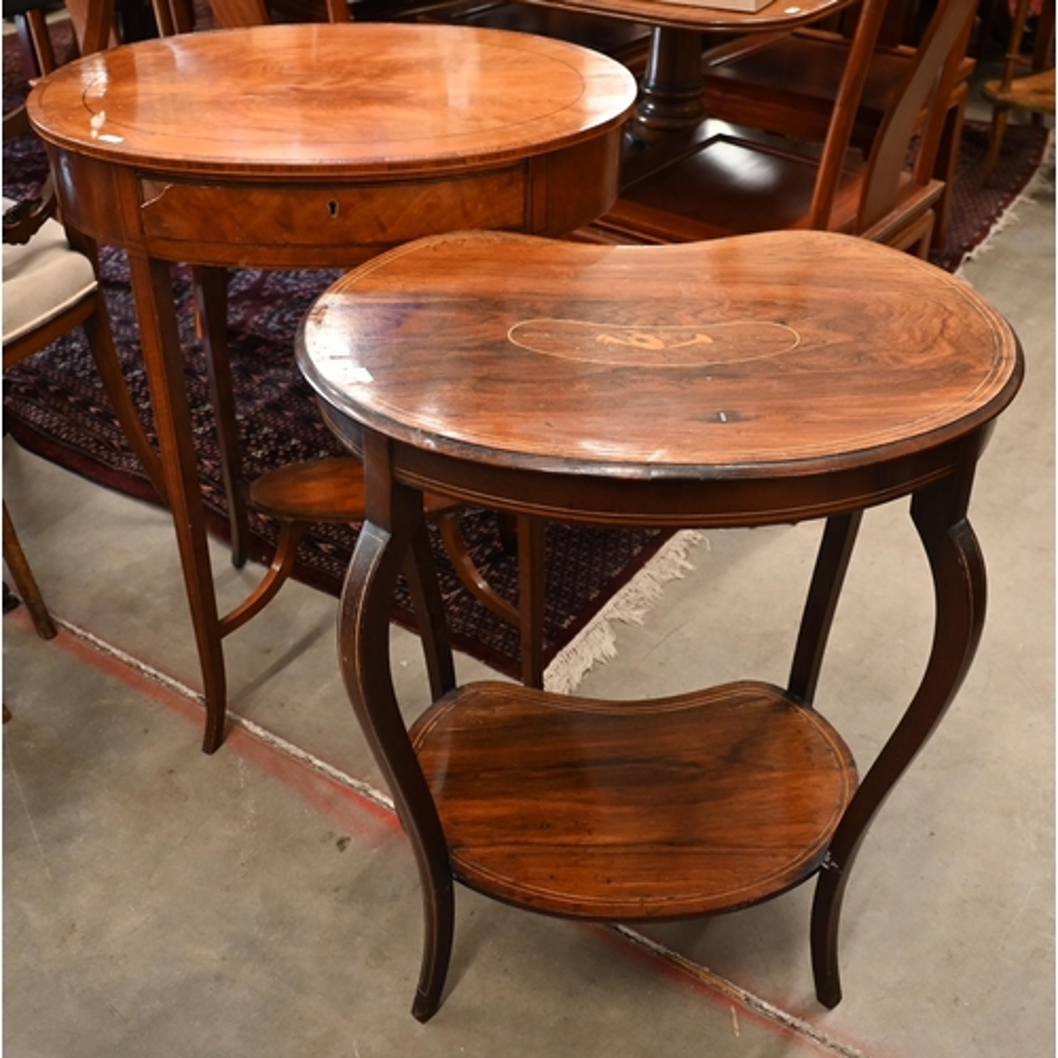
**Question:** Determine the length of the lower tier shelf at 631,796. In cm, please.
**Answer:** Maybe 44 cm.

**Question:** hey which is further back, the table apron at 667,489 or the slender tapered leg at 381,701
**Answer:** The slender tapered leg is the more distant one.

